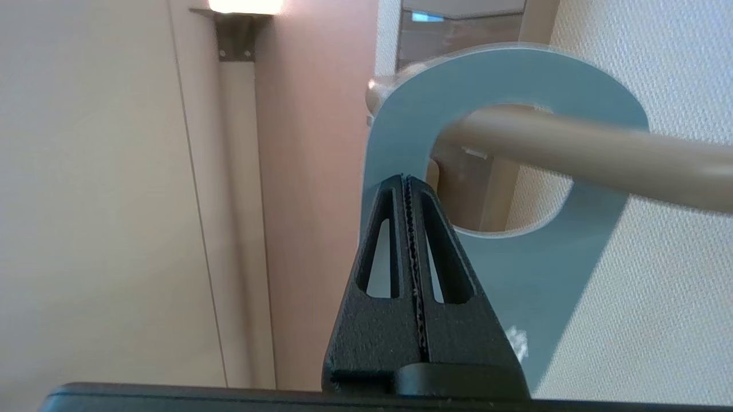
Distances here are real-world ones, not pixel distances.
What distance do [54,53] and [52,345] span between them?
345mm

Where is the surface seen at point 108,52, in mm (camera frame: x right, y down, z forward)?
(-274, -165, 388)

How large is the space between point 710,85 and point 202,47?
0.478 m

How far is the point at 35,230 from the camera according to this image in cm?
40.5

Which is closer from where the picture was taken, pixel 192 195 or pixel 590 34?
pixel 590 34

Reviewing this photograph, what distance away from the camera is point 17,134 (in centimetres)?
36.6

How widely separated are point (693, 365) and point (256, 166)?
550 millimetres

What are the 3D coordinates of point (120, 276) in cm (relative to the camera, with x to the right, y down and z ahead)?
(-32.3, 9.0, 48.0)

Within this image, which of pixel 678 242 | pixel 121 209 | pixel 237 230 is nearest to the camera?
pixel 678 242

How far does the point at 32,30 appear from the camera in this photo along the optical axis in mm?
346

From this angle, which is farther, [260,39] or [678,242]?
[260,39]

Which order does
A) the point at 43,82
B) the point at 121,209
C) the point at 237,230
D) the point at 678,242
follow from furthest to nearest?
the point at 237,230 → the point at 121,209 → the point at 43,82 → the point at 678,242

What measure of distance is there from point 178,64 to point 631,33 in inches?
17.70

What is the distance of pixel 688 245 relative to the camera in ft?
0.484

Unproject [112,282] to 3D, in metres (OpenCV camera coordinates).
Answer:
(-0.331, 0.098, 0.476)

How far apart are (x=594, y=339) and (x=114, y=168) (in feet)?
1.627

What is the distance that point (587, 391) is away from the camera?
0.642 feet

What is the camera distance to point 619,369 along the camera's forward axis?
18.0 centimetres

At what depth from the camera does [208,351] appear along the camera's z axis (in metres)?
0.606

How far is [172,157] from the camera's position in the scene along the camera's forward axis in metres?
0.474

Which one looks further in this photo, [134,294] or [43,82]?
[134,294]

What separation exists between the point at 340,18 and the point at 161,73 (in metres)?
0.227

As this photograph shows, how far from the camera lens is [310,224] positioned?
514mm
